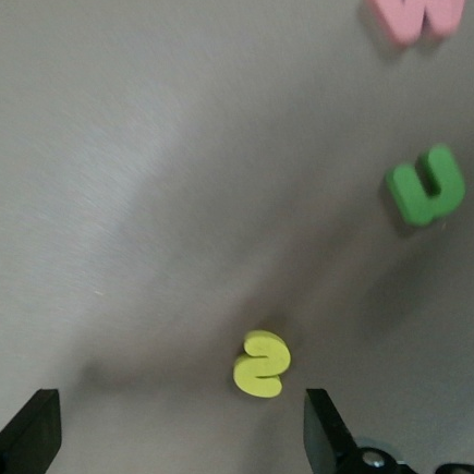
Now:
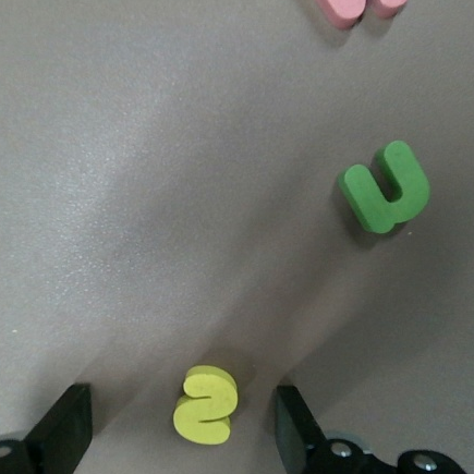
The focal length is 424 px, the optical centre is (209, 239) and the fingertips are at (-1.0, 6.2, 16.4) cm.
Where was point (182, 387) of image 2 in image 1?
[242, 346]
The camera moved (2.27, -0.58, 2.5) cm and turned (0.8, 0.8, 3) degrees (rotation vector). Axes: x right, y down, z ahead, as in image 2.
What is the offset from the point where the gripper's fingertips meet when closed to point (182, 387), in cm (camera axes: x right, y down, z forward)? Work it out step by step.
In image 1: (242, 346)
Lens distortion: small
With the camera's turn undone = (242, 346) rotated by (-0.8, -0.8, -3) degrees = (242, 350)
Shift in x = 242 - 182 = 60 px
Pixels from centre = 242 - 209 = 33 px
Depth = (focal length · move right - pixels from centre · move ahead) / shift = (424 · 2.27 - 33 · 2.5) / 60 = (962.48 - 82.5) / 60 = 879.98 / 60 = 14.7 cm
Right of the camera = (x - centre x) · depth / focal length = (182 - 209) · 14.7 / 424 = -0.9 cm
Down from the camera = (y - centre y) · depth / focal length = (387 - 239) · 14.7 / 424 = 5.1 cm
From the fingertips = (right, down, depth) - fingertips = (-0.9, 5.1, 14.7) - (-1.0, 6.2, 16.4) = (0.1, -1.1, -1.7) cm
Between the fingers? maybe
